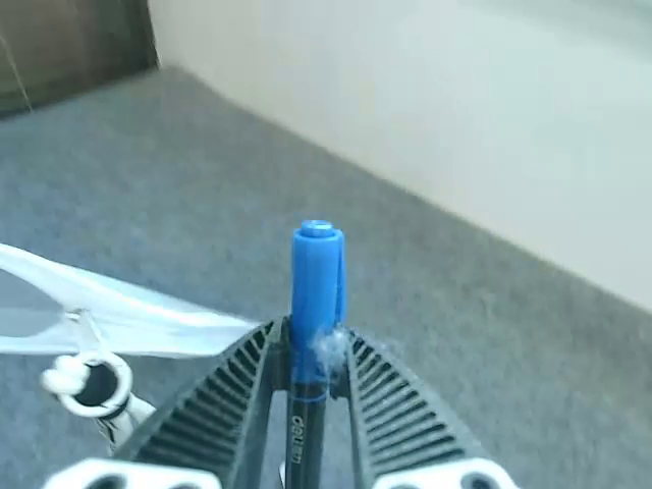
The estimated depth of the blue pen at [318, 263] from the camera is 11 centimeters.
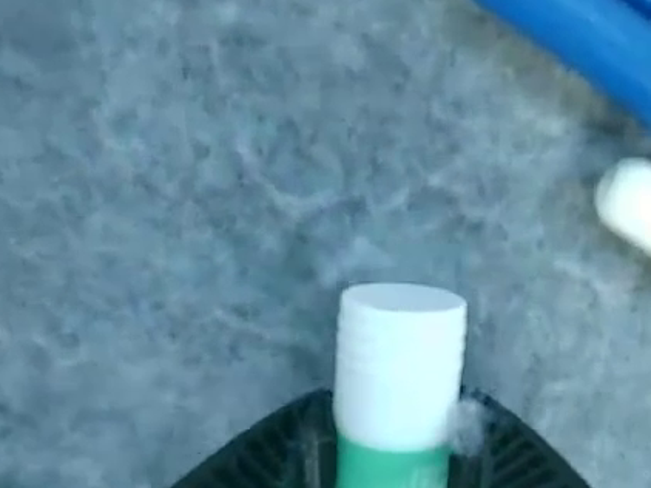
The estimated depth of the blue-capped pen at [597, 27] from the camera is 10 centimeters.
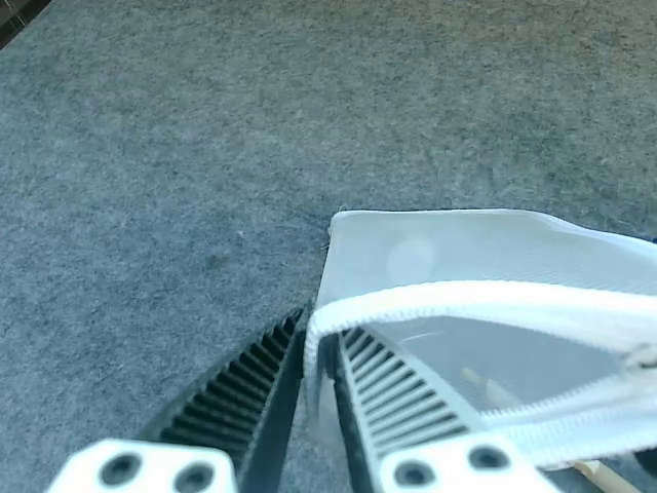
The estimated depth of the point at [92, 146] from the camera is 36 centimeters.
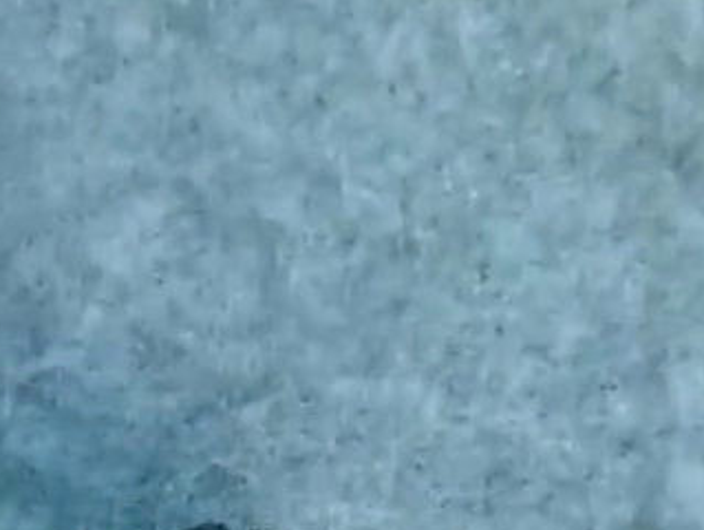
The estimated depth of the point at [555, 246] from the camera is 15 centimeters.
